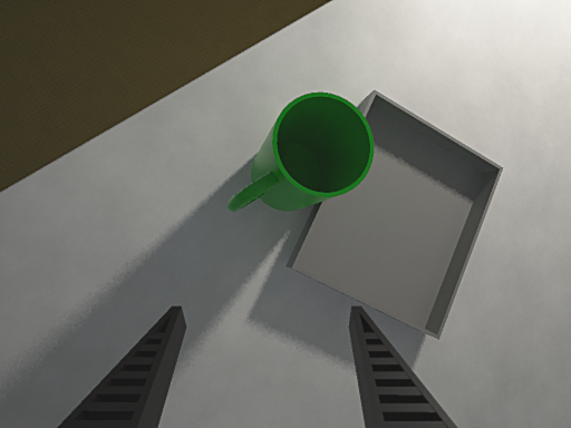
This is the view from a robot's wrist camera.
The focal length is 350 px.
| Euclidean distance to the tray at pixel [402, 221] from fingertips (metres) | 0.262 |
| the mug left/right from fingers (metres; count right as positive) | +0.030 |
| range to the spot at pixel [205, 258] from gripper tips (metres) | 0.194 |
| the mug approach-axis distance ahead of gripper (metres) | 0.230 |
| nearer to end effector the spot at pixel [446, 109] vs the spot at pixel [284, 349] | spot at pixel [284, 349] |
